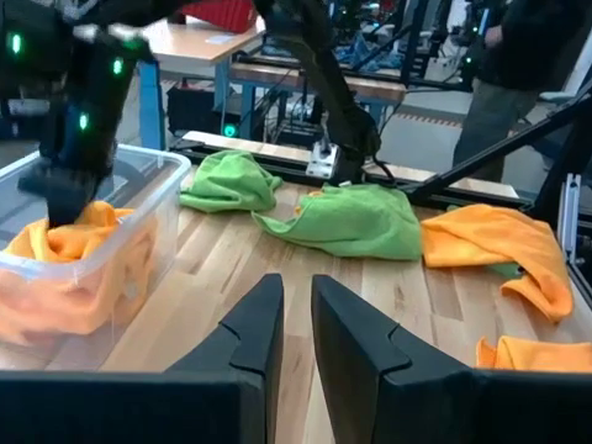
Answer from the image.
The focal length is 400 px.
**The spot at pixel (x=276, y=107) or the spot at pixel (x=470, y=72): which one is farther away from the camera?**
The spot at pixel (x=276, y=107).

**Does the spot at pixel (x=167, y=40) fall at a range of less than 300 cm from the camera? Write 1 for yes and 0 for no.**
1

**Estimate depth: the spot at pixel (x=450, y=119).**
397 cm.

